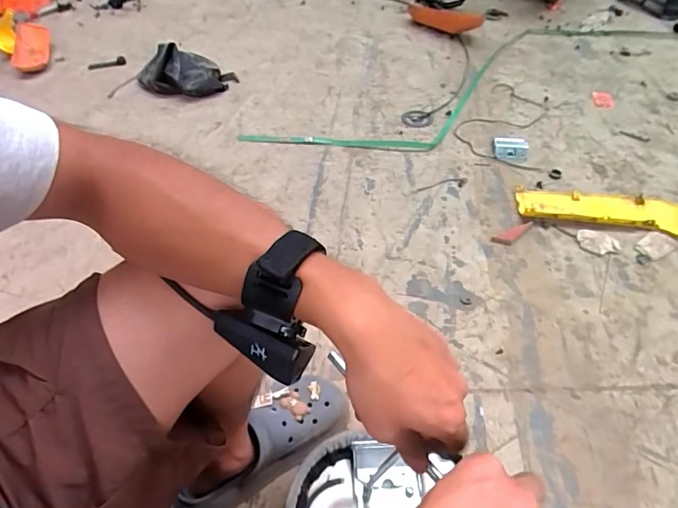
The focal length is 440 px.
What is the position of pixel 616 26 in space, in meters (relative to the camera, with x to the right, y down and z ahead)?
(0.991, -0.814, 1.566)

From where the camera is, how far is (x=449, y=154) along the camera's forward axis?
111.5 cm

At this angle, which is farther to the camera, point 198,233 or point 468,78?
point 468,78

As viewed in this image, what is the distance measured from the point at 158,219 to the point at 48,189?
0.224ft

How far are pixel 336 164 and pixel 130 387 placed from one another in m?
0.84

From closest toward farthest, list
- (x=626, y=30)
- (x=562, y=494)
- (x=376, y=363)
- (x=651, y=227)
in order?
(x=376, y=363) → (x=562, y=494) → (x=651, y=227) → (x=626, y=30)

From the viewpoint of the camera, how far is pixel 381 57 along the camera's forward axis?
4.585ft

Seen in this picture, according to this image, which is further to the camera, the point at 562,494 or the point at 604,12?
the point at 604,12

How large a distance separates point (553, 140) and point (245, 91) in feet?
2.86

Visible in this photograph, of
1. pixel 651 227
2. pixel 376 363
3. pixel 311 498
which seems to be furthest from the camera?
pixel 651 227

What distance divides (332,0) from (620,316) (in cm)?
140.0

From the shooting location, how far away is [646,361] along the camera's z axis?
74.5 centimetres

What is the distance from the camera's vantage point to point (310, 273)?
272 mm

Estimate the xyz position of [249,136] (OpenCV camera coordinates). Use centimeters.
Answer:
(-24.0, -31.2, 117.0)

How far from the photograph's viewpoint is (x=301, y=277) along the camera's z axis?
10.71 inches

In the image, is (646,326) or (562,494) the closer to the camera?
(562,494)

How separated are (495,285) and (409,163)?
0.39 metres

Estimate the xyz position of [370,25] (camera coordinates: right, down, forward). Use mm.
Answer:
(109, -778, 1492)

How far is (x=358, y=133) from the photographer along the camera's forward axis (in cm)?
117.3

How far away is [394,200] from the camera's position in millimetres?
1037

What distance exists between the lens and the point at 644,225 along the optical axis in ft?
3.06

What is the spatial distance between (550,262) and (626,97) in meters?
0.72

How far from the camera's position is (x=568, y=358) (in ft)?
2.48
